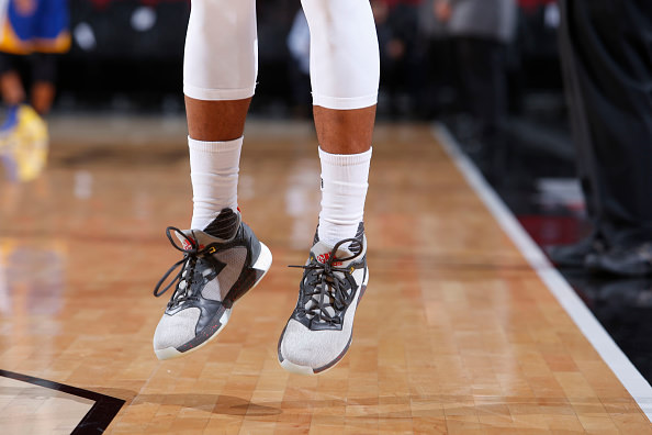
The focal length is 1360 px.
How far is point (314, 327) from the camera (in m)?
2.232
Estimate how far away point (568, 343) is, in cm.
256.6
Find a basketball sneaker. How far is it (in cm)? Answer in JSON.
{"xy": [208, 282], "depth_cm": 232.6}
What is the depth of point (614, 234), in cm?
317.9
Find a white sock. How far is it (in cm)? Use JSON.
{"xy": [343, 194], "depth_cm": 227.9}
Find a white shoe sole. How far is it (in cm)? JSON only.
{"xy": [226, 315], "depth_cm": 232.0}
